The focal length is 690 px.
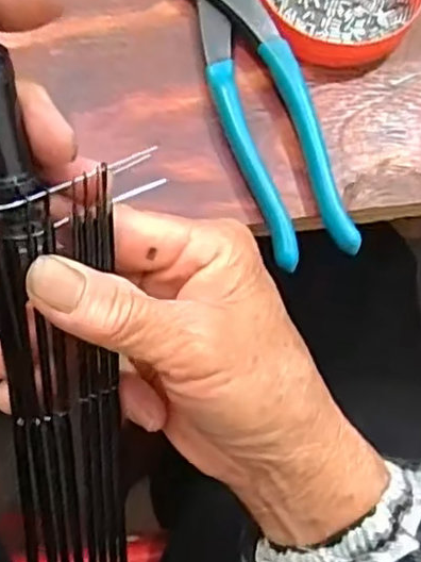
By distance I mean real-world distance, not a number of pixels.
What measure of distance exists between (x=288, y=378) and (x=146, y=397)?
56mm

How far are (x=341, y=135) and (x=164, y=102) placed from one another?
8.5 centimetres

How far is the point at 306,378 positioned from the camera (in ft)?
0.767

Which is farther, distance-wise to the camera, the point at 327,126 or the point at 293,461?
the point at 327,126

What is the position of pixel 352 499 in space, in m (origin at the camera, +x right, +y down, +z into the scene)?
(0.050, 0.077, 0.240)

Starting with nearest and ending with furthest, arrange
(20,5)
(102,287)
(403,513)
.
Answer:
(20,5), (102,287), (403,513)

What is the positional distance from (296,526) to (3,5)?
7.74 inches

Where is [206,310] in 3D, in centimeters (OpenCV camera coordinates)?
(-0.1, 1.0, 22.2)

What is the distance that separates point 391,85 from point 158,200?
0.128 metres

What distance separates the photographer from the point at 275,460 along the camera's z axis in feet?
0.771

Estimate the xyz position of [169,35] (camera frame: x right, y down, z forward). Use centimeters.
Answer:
(-2.0, -11.7, 34.1)

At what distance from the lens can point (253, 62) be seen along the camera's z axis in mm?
337

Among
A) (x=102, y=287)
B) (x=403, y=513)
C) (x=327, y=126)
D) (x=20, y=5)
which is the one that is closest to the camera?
(x=20, y=5)

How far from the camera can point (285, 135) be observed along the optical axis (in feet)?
1.073

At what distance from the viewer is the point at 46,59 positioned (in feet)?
1.068

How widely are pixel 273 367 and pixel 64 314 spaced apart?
0.071m

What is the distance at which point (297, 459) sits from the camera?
0.771 feet

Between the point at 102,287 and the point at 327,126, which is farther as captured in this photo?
the point at 327,126

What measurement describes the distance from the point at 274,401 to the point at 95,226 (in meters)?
0.083

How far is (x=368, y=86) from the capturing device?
342mm

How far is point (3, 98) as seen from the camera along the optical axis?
0.202 metres

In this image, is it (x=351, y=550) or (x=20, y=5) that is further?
(x=351, y=550)

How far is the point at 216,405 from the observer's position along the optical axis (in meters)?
0.218
